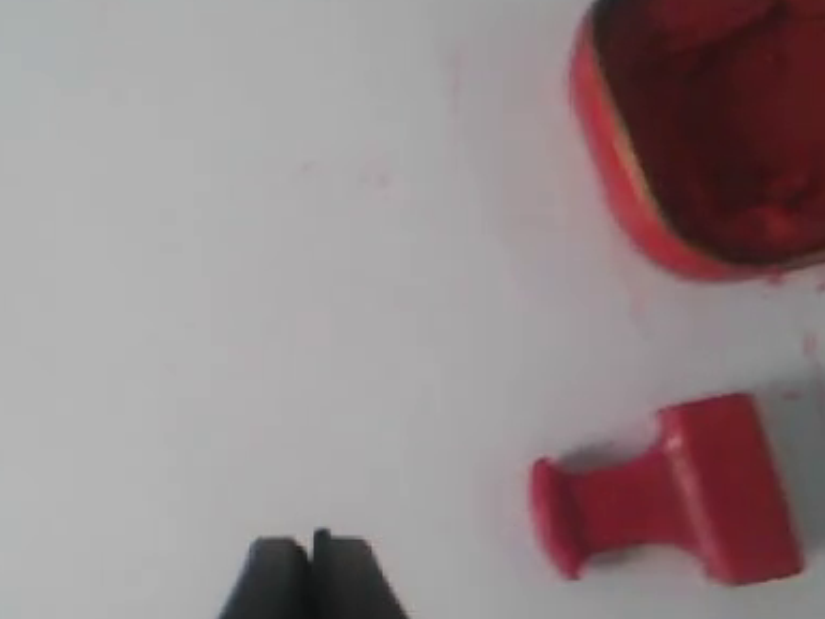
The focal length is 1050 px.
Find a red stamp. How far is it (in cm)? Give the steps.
Location: (673, 493)
Edge pixels: (542, 545), (779, 477)
Apparent span = √((779 - 542)² + (545 - 477)²) = 247 px
Physical span ≈ 5.3 cm
Distance from the camera = focal length · physical span / apparent span = 1050 · 5.3 / 247 = 22.5 cm
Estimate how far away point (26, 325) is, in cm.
25.5
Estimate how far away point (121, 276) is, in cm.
25.9
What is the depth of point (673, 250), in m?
0.247
